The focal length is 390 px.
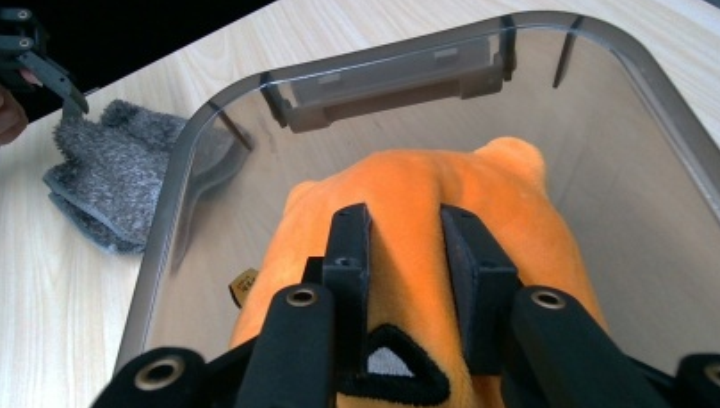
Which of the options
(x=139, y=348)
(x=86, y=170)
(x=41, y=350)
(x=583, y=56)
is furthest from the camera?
(x=86, y=170)

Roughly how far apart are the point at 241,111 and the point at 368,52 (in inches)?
2.20

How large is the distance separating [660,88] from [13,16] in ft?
1.122

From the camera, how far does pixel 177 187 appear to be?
13.5 cm

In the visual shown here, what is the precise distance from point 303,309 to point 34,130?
482 mm

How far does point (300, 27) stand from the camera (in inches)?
15.22

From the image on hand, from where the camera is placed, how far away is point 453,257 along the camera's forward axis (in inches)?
3.27

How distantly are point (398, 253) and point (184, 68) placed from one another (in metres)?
0.394

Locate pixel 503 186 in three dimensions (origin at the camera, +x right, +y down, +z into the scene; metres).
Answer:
(0.039, -0.005, 0.105)

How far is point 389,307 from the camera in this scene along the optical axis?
8.0 cm

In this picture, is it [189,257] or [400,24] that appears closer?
[189,257]

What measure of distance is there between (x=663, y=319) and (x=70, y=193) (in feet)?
1.319

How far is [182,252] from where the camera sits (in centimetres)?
13.0

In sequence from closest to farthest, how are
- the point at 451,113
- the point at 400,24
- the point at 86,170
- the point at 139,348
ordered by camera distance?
1. the point at 139,348
2. the point at 451,113
3. the point at 86,170
4. the point at 400,24

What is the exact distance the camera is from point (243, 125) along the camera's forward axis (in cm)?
16.1

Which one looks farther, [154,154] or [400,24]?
[400,24]

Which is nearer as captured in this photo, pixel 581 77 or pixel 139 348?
pixel 139 348

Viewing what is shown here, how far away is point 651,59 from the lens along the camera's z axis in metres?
0.118

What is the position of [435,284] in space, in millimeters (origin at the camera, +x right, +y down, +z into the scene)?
(16, 17, 81)

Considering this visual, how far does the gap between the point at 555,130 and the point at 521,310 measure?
126 millimetres

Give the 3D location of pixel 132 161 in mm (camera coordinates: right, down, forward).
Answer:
(-161, -30, 275)

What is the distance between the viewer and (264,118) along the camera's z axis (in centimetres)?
16.3

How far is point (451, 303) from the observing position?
3.15 inches
